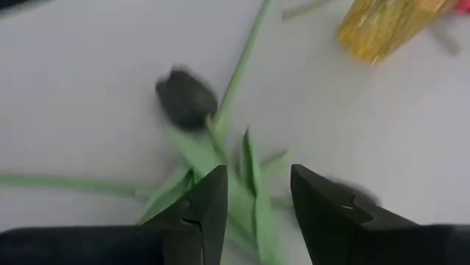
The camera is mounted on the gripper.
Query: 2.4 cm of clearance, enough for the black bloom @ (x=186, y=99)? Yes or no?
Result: No.
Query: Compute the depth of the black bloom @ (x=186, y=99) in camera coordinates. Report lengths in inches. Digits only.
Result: 6.3
